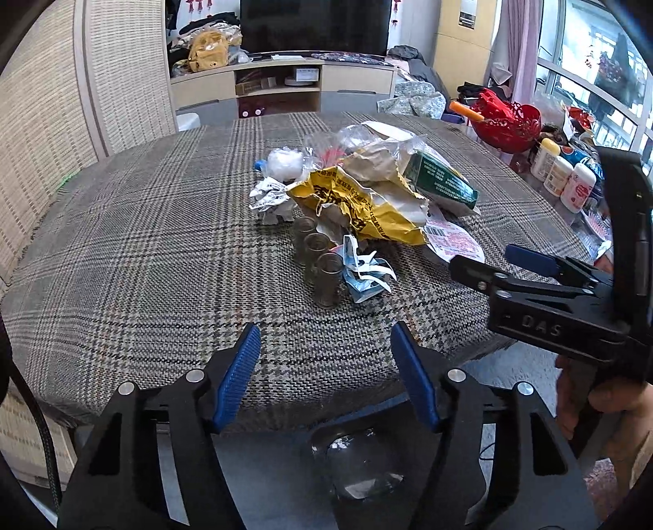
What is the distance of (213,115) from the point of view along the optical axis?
1.19 metres

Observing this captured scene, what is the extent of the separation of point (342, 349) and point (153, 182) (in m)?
0.34

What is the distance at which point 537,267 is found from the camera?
0.16 meters

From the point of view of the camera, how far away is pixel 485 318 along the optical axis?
0.572 ft

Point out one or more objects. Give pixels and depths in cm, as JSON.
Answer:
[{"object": "white crumpled wrapper", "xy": [269, 196], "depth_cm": 20.2}, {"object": "crumpled yellow wrapper", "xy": [359, 204], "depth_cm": 17.1}, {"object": "green carton", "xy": [443, 179], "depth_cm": 19.7}, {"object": "round white foil lid", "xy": [453, 241], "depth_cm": 20.5}, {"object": "plaid cloth", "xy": [143, 245], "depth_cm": 20.7}]

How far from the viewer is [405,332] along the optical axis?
0.10 meters

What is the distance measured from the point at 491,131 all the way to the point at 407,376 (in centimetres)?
62.9

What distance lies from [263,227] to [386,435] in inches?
16.61

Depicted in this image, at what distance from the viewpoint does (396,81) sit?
1.34 meters

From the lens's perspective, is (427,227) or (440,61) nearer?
(427,227)

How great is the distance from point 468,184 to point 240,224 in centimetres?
22.8

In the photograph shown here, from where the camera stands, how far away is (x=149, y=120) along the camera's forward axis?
0.63 metres

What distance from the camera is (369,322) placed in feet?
0.56

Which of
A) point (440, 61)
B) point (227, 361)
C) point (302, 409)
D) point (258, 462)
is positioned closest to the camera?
point (227, 361)

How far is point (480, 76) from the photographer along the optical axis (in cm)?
120.1

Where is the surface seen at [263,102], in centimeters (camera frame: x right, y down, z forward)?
(-40.1, -100.8, 132.0)

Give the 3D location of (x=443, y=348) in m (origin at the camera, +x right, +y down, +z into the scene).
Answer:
(0.083, 0.062, 0.159)

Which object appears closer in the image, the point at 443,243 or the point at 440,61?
the point at 443,243
